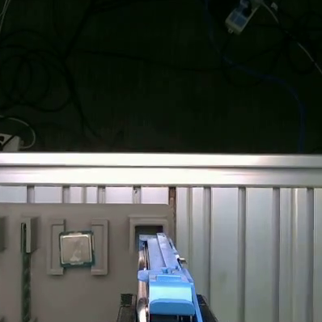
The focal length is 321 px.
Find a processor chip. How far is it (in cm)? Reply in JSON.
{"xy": [77, 249], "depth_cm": 33.9}
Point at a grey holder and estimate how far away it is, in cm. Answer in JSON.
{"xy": [47, 308], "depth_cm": 35.0}
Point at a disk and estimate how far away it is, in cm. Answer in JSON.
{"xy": [163, 294], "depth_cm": 12.8}
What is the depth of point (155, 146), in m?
1.204
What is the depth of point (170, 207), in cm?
35.7
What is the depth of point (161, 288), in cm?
13.3
